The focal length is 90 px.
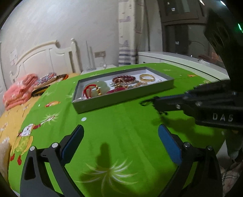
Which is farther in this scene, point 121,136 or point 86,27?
point 86,27

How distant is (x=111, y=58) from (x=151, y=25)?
0.811m

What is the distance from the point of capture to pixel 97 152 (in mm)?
124

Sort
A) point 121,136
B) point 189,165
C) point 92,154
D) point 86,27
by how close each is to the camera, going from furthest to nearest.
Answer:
point 86,27 → point 121,136 → point 92,154 → point 189,165

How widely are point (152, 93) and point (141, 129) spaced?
0.417 feet

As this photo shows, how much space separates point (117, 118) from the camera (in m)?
0.186

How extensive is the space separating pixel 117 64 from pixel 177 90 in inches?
53.84

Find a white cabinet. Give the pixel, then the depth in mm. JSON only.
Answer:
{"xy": [182, 59], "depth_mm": 448}

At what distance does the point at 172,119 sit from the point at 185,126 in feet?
0.102

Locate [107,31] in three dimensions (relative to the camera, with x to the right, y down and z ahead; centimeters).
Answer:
(-20.7, -105.6, 115.1)

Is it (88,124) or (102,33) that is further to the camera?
(102,33)

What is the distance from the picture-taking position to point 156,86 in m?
0.239

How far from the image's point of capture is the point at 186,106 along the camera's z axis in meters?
0.090

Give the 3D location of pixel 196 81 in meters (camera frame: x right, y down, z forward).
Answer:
(0.329, -0.081, 0.305)

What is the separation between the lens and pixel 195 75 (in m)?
0.365

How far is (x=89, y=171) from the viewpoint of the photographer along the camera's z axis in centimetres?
9.7

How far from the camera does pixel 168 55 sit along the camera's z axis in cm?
58.0

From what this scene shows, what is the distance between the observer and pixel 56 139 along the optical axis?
0.464 ft

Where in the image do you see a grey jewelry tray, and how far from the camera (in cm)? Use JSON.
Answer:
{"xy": [121, 98], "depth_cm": 22.4}
